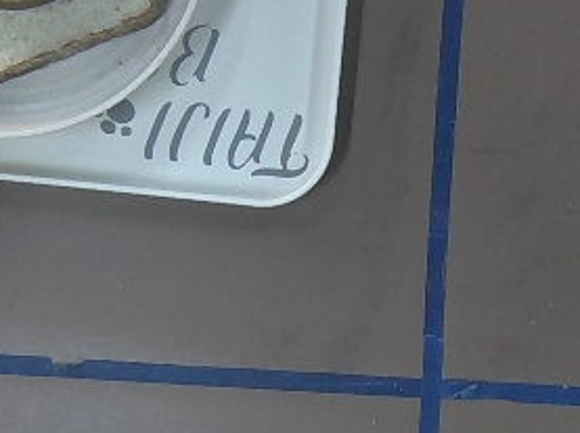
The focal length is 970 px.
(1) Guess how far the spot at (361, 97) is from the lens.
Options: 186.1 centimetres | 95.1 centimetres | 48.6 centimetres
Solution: 48.6 centimetres
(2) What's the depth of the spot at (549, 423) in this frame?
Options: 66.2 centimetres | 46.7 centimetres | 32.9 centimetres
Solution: 46.7 centimetres
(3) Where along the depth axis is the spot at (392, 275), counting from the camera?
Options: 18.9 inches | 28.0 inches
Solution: 18.9 inches
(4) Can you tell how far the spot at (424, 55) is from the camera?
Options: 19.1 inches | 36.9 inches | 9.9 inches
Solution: 19.1 inches
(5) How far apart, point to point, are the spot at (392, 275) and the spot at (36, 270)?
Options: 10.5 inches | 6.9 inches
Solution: 6.9 inches
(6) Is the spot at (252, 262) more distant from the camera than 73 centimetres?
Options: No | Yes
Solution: No
